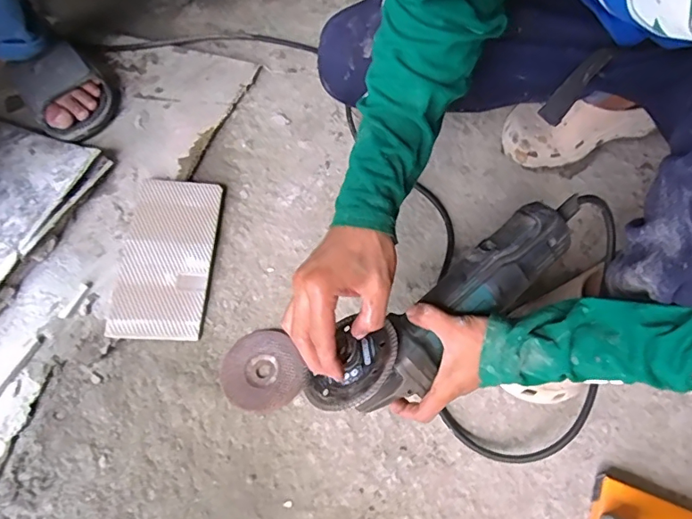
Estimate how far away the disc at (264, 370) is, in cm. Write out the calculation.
Edge pixels: (219, 372), (309, 372)
True span ≈ 10.7 cm
Span in pixels = 309 − 219 = 90 px
Focal length ≈ 500 px
Distance from the camera = focal length × true span ÷ span in pixels = 500 × 10.7 ÷ 90 = 59.4 cm
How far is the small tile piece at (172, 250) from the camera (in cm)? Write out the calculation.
Edge pixels: (178, 181), (151, 339)
True span ≈ 21.0 cm
Span in pixels = √((178 − 151)² + (339 − 181)²) = 160 px
Distance from the camera = focal length × true span ÷ span in pixels = 500 × 21.0 ÷ 160 = 65.6 cm
